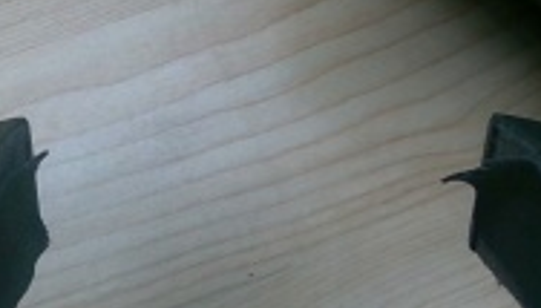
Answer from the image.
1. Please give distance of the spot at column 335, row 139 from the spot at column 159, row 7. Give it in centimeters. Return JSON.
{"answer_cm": 6.6}
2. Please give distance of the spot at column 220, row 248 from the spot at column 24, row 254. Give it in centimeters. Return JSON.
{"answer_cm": 7.3}
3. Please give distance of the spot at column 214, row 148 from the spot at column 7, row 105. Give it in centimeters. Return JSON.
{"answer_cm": 6.0}
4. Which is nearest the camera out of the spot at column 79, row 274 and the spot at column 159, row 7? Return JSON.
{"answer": "spot at column 79, row 274"}
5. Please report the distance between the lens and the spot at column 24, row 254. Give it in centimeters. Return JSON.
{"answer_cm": 9.6}
